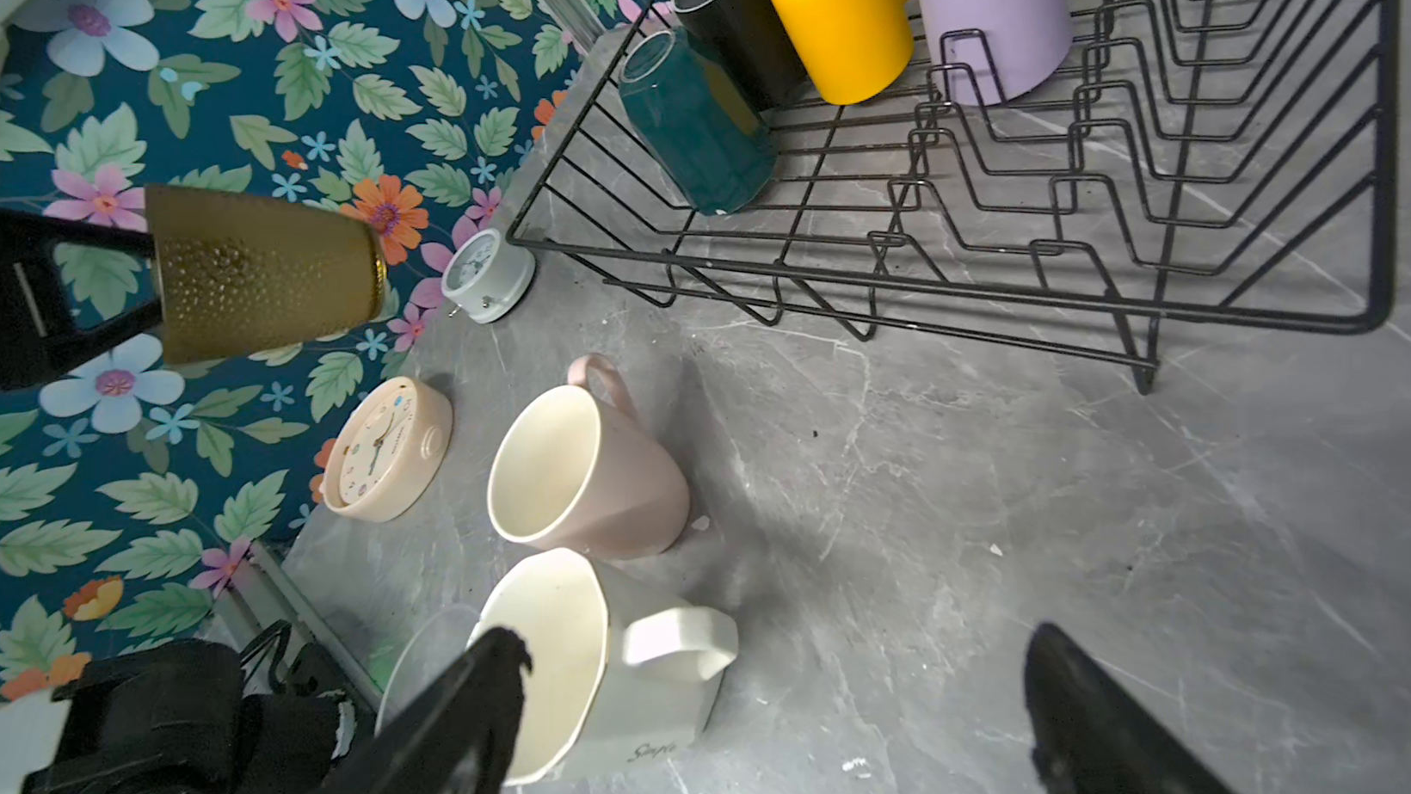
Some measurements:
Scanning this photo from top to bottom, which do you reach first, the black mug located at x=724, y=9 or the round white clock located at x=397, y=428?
the black mug
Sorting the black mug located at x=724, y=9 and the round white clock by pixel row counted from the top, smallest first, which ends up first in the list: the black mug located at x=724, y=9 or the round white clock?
the black mug
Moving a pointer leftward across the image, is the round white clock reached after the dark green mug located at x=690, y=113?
yes
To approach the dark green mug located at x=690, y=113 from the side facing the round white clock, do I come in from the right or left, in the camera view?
left
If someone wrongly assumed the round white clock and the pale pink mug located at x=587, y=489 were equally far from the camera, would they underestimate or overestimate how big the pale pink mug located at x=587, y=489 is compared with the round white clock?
overestimate
